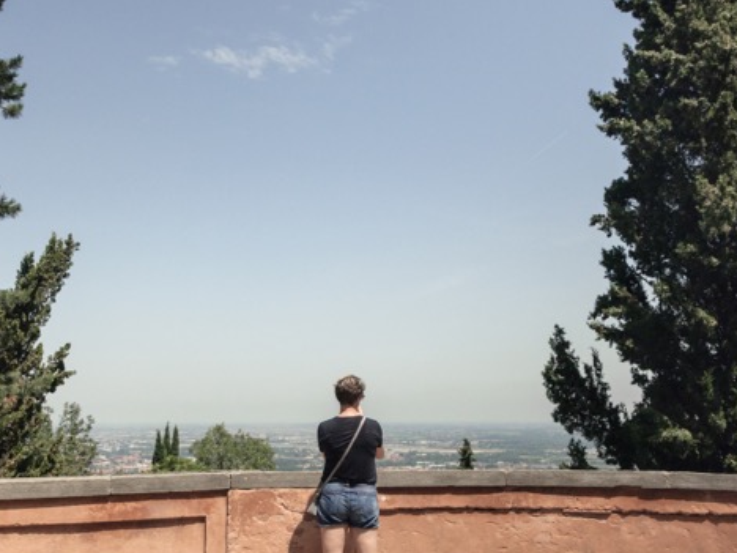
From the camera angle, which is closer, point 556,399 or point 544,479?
point 544,479

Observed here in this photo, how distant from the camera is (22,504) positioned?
4.96m

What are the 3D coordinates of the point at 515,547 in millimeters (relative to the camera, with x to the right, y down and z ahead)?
(1106, 2042, 5536)

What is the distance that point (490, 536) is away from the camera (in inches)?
218

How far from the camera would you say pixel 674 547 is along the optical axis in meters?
5.43

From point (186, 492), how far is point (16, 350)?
1727cm

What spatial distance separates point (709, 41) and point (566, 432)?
40.5ft

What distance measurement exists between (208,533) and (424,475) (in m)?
1.65

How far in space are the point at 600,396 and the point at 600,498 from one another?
743 inches

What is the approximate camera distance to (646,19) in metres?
25.0

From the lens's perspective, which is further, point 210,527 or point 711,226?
point 711,226

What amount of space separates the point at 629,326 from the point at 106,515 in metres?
19.5

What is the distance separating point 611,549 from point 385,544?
1685 millimetres

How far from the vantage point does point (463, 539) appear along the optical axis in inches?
218

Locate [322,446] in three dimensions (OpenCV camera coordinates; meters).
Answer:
(-0.32, 1.16, 4.96)

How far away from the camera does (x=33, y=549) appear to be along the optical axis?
4.97 m

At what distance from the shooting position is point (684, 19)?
22.6 metres

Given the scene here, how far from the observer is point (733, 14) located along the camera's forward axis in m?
21.6

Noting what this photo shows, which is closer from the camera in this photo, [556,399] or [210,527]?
[210,527]

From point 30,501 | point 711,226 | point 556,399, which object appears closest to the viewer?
point 30,501

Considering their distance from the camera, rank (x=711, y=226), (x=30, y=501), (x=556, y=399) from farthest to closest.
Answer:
1. (x=556, y=399)
2. (x=711, y=226)
3. (x=30, y=501)

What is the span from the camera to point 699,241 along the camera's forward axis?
2136cm

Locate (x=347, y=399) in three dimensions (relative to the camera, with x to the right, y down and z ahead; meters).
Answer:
(-0.15, 0.86, 5.11)
